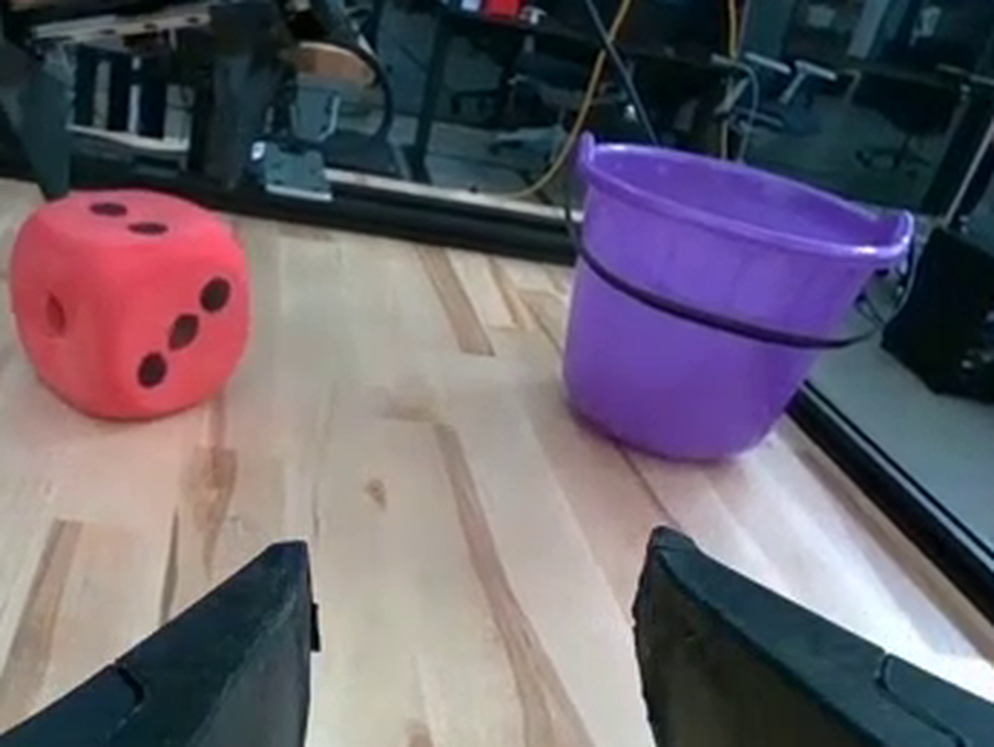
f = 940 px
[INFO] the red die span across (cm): 10.1
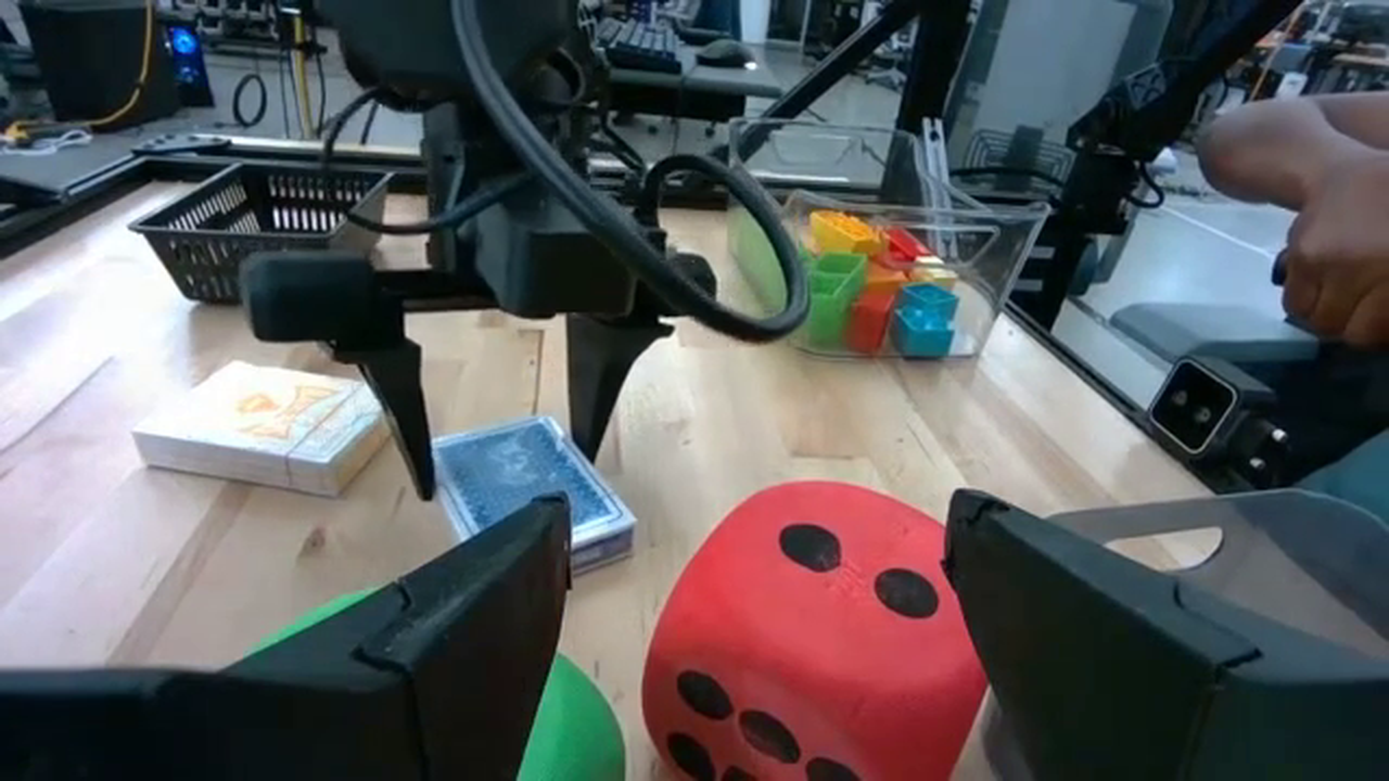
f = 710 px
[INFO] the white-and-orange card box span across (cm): 9.6
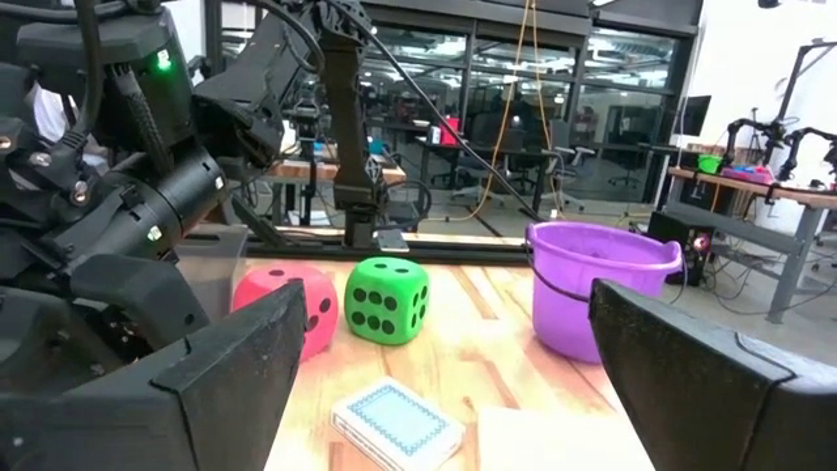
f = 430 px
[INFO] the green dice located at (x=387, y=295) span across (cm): 9.8
